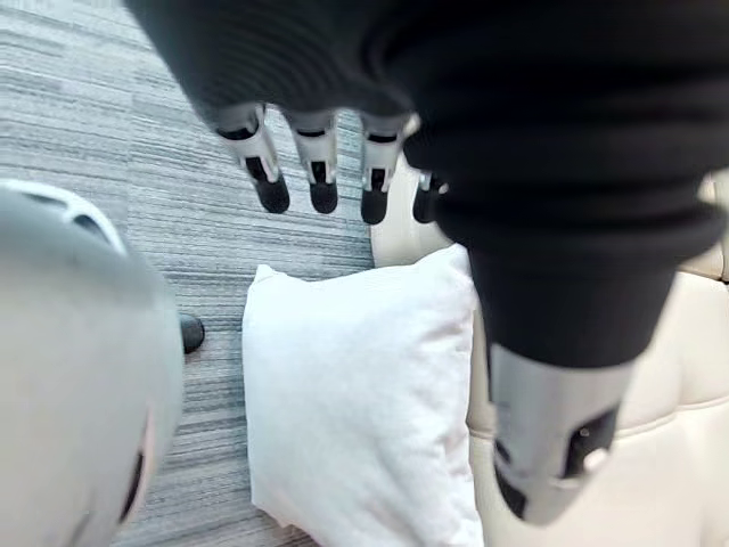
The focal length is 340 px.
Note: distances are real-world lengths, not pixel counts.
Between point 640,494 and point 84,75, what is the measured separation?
2.979 ft

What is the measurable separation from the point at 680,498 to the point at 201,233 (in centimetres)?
75.3

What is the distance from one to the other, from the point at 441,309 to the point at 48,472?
0.937 ft

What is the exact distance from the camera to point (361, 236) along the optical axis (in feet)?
2.278

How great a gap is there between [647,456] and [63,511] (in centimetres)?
51.3

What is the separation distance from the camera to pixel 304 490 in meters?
0.390

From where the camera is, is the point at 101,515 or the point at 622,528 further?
the point at 622,528

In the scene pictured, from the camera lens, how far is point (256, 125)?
0.109 m

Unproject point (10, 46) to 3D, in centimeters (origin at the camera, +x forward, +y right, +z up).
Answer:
(46.7, -51.1, 33.5)

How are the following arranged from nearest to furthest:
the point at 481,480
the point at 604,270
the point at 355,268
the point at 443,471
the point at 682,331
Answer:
the point at 604,270, the point at 443,471, the point at 481,480, the point at 682,331, the point at 355,268

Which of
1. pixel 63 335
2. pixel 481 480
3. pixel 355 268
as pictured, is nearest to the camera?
pixel 63 335

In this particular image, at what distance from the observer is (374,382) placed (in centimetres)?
33.8

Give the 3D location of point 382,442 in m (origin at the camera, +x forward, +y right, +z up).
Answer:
(0.324, 0.008, -0.150)

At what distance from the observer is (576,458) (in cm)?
7.6

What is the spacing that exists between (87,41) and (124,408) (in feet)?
2.085

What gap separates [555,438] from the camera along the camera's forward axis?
7.4cm

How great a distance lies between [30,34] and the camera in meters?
0.479

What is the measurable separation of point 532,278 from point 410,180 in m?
0.465

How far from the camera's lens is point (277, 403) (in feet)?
1.432

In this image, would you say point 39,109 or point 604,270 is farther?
point 39,109

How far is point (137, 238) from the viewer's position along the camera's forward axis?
1.695 ft

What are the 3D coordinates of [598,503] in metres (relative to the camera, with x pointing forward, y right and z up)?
(0.340, 0.224, -0.218)

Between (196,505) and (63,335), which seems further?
(196,505)
